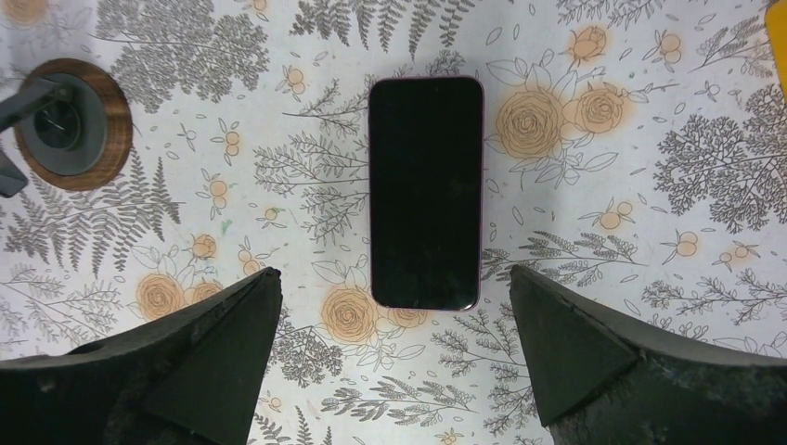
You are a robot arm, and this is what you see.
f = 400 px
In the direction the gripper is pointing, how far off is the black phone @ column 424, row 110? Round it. About 0.13 metres, forward only.
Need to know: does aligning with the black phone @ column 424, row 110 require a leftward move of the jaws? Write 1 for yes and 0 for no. 0
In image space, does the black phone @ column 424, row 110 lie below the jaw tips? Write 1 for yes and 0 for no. 0.
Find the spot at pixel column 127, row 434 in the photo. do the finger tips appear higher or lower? In the photo, the finger tips appear higher than the spot at pixel column 127, row 434.
